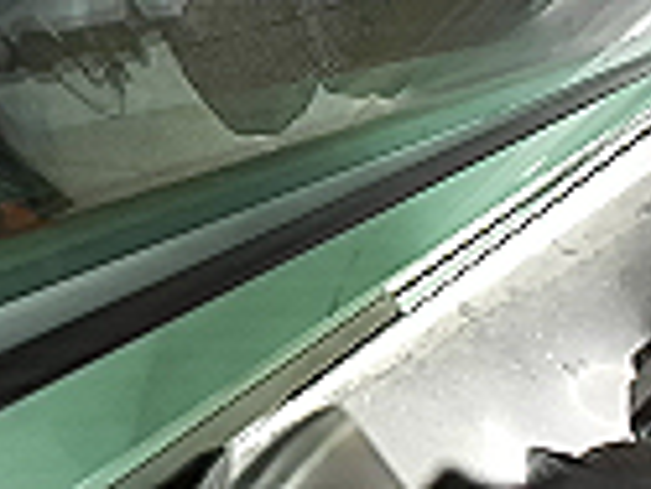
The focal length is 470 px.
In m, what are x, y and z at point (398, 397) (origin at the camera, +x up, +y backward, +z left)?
(-0.404, -1.240, -0.191)

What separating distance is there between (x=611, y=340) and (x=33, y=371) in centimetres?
104.7

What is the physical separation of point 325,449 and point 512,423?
1038 millimetres

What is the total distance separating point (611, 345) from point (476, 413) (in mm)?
342

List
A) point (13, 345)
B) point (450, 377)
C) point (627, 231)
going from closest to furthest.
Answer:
point (13, 345)
point (627, 231)
point (450, 377)

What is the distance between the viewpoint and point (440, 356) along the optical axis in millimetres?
1131

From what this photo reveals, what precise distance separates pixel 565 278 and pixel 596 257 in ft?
0.237

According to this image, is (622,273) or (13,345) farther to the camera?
(622,273)

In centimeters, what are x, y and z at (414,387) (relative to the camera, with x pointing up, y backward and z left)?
(-37.8, -124.6, -23.2)

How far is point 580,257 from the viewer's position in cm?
95.5

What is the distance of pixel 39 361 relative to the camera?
0.534 ft

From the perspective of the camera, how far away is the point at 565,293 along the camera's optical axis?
0.989 metres

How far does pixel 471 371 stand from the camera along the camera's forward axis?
3.686ft

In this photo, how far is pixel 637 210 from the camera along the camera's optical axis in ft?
2.897

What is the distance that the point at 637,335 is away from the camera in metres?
0.915

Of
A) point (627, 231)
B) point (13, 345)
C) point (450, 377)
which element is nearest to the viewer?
point (13, 345)

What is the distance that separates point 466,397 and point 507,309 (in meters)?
0.271

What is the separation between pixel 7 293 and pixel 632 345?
1054 mm

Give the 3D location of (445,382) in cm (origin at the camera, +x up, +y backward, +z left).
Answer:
(-34.5, -118.1, -29.8)

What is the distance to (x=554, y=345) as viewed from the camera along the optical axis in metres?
1.023

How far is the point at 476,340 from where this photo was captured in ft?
3.555

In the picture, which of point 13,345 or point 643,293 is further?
point 643,293
